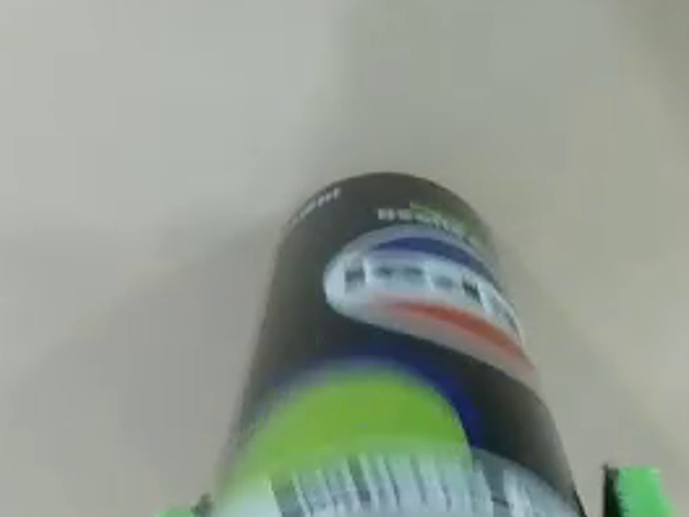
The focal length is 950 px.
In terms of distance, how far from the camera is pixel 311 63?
0.726 feet

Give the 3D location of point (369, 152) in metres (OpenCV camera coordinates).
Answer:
(0.006, -0.025, 0.228)

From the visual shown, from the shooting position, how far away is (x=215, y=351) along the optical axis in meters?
0.247

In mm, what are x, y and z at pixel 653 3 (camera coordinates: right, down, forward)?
(74, -61, 213)

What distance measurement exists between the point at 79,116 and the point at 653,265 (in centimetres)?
15.0

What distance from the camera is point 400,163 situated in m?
0.228

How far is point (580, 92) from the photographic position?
0.221m

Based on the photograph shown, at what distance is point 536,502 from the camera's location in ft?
0.352

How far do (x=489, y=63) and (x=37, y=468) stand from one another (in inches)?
6.66

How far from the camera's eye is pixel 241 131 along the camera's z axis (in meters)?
0.227

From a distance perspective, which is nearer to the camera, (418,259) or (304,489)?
(304,489)

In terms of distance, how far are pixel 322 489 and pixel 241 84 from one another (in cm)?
13.8

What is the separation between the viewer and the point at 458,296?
15.9 cm

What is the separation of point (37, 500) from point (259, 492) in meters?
0.181

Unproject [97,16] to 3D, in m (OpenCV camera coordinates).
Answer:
(-0.060, -0.058, 0.219)

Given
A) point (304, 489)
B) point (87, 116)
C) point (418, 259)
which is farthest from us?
point (87, 116)

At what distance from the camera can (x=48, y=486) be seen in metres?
0.264

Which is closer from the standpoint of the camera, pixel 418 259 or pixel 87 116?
pixel 418 259

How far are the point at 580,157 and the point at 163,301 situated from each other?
0.368 feet

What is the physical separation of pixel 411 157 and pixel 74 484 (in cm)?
13.6

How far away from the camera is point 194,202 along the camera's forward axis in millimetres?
234

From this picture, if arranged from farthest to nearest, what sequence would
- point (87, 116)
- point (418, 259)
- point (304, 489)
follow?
1. point (87, 116)
2. point (418, 259)
3. point (304, 489)
